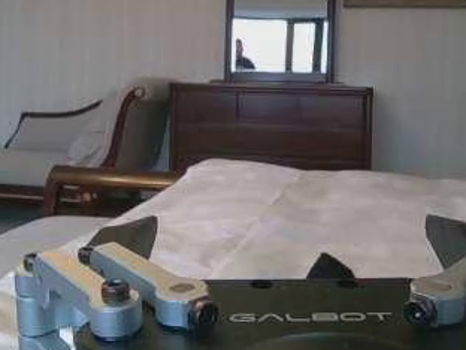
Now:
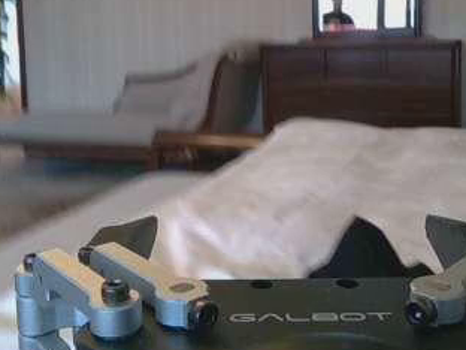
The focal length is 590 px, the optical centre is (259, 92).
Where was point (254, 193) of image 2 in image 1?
[171, 234]
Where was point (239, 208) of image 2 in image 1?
[155, 250]
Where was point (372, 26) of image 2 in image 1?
[284, 71]
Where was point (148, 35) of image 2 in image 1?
[49, 69]
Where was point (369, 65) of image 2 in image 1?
[282, 108]
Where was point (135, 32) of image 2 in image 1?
[34, 65]
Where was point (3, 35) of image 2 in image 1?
out of view
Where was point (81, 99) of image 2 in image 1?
out of view
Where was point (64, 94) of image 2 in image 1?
out of view
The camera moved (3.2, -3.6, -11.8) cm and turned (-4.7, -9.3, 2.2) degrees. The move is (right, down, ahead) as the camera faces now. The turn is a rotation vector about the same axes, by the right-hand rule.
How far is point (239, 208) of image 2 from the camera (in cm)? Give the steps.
In image 1: (155, 250)
Lens distortion: small
With the camera's turn undone = (155, 250) rotated by (4.7, 9.3, -2.2) degrees = (258, 199)
Shift in x = 258 - 239 = 19 px
Pixels from centre = 258 - 259 = -1 px
Depth = (focal length * move right - pixels from centre * move ahead) / shift = (590 * 3.2 - (-1) * (-11.8)) / 19 = (1888 - 11.8) / 19 = 1876.2 / 19 = 98.7 cm
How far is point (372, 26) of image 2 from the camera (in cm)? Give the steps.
In image 1: (284, 71)
Lens distortion: small
With the camera's turn undone = (284, 71) rotated by (4.7, 9.3, -2.2) degrees = (380, 18)
Shift in x = 380 - 372 = 8 px, too small to triangulate
Depth by eye ~ 374.5 cm
